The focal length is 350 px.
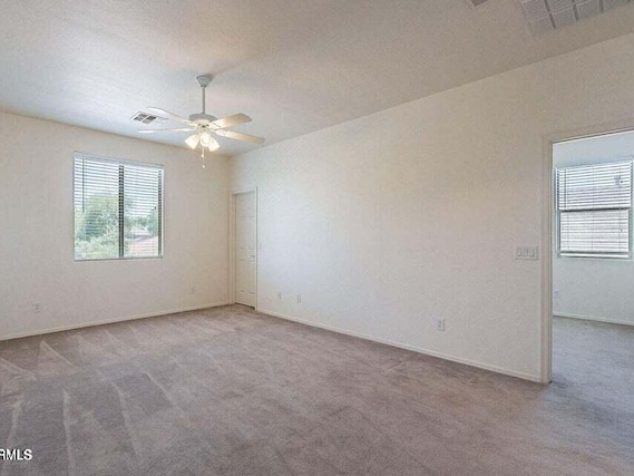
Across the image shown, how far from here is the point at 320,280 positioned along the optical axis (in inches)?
196

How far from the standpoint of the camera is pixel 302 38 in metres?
2.66

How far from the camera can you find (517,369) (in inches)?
126

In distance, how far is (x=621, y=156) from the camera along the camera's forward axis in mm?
5191

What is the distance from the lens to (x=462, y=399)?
9.00 feet

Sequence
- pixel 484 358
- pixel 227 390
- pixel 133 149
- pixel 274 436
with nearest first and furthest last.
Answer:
pixel 274 436
pixel 227 390
pixel 484 358
pixel 133 149

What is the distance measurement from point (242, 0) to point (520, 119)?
2569 millimetres

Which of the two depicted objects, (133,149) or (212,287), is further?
(212,287)

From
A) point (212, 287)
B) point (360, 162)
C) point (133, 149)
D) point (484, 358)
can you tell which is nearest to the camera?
point (484, 358)

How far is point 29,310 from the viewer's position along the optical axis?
4416 mm

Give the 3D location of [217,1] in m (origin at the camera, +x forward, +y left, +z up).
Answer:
(2.25, 0.65, 1.54)

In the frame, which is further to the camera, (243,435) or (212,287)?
(212,287)

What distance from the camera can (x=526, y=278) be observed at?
3.17 metres

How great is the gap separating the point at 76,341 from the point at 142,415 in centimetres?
241

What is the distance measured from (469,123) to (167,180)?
4.63m

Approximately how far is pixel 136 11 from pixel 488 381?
157 inches

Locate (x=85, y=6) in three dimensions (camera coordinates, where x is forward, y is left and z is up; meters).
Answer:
(2.26, 1.54, 1.54)

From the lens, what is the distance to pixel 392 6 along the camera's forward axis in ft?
7.58

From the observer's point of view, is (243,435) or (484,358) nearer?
(243,435)

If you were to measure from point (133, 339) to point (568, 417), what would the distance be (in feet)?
14.7

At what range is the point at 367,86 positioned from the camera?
11.5 feet

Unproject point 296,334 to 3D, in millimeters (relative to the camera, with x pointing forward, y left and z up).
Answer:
(4565, 269, -1281)

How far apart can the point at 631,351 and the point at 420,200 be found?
2863 millimetres
